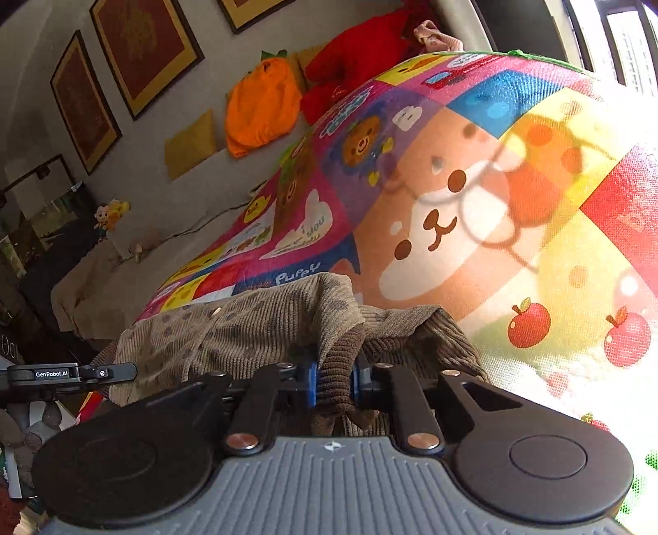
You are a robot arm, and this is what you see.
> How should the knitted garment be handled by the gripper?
Grip a fold gently, without stretching it.
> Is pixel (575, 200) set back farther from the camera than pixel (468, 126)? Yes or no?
no
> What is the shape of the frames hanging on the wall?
The frames are rectangular.
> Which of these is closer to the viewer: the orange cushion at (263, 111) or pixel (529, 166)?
pixel (529, 166)
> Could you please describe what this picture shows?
A black and grey gripper is positioned at a brownish knitted garment lying on a colourful cartoon-patterned mat, with bright cushions and framed pictures in the background.
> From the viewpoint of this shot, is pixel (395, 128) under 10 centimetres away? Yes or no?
no
